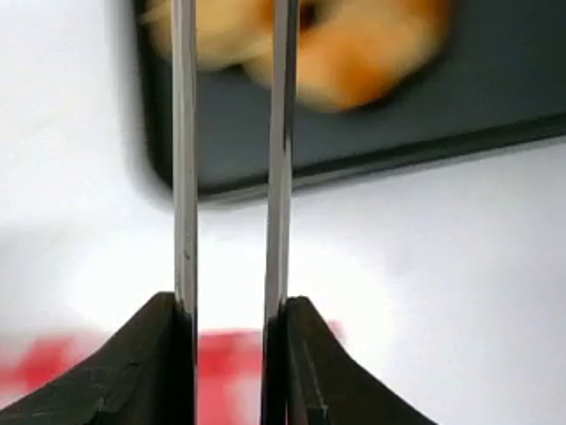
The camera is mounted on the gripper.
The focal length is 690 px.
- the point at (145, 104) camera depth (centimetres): 42
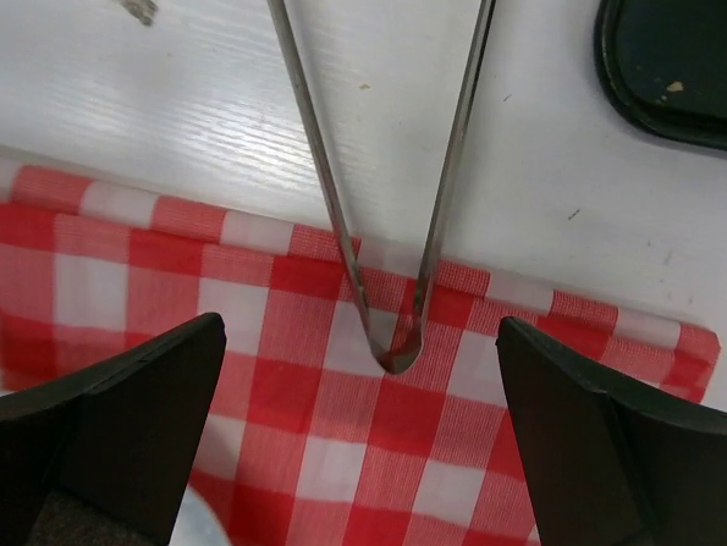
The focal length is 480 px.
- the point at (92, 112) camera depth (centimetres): 20
